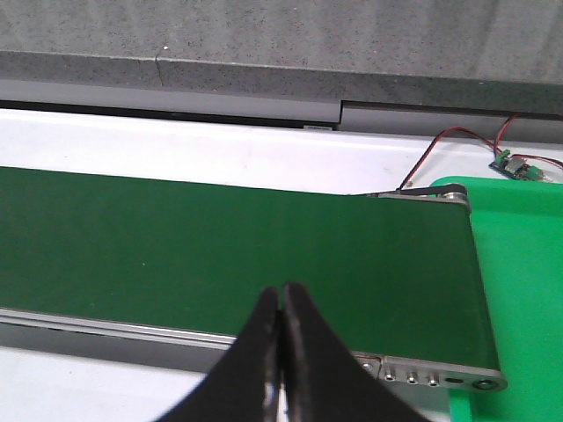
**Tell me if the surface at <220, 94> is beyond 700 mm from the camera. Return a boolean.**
False

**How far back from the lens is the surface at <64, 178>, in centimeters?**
41.4

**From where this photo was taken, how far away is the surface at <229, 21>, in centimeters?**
58.9

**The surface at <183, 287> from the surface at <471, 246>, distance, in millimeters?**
230

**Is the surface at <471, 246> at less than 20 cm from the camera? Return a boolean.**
False

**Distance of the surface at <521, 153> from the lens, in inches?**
20.8

